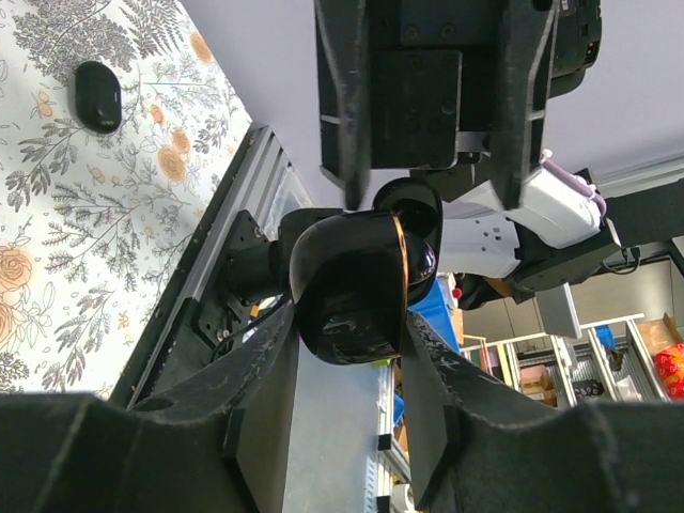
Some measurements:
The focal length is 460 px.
- Distance of the spot at (x=49, y=357) from the lens (feet)?
- 1.1 feet
- What's the distance to the charging case near (x=348, y=285) from the camera position (feet)?
- 0.4 feet
- How far is the spot at (x=602, y=370) from me, looking through this camera (feet)?
- 12.6 feet
- Could you check if the spot at (x=131, y=170) is closer to the camera than 2 feet? Return a boolean.
- true
- Not the pixel distance, the real one: how far is the spot at (x=654, y=305) from the spot at (x=418, y=476) (feet)?
- 15.9 feet
- distance the spot at (x=636, y=387) and the spot at (x=131, y=170)
[feet]
- 14.4 feet
- Between the charging case near (x=348, y=285) and the spot at (x=618, y=368), how far is it (feet)?
- 15.2 feet
